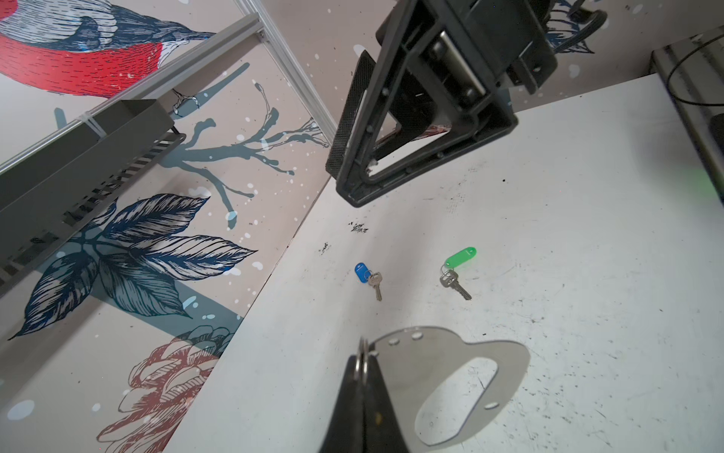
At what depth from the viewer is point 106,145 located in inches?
13.10

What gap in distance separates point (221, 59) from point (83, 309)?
1.793ft

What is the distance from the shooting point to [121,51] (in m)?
0.475

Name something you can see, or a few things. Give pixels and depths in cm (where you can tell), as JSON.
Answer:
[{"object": "green key", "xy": [461, 257], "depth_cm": 38.1}, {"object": "keyring", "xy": [450, 278]}, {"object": "blue key", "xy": [370, 279], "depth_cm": 44.9}]

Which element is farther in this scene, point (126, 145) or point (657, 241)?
point (126, 145)

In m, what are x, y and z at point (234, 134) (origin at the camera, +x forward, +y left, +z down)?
(0.631, 0.311, -0.199)

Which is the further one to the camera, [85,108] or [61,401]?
[85,108]

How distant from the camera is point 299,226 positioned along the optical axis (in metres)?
0.760

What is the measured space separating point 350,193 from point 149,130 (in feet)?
1.350

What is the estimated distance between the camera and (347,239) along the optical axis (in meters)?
0.559

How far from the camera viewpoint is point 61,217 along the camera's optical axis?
1.000 feet

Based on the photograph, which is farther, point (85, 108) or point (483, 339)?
point (85, 108)

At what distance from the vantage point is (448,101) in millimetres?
108

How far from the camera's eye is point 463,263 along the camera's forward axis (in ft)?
1.232

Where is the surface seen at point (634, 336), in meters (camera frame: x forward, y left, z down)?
(0.236, -0.254, 0.101)

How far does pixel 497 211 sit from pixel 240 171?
0.577 meters

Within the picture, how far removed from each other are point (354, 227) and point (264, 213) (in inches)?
10.42

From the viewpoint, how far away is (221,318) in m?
0.578
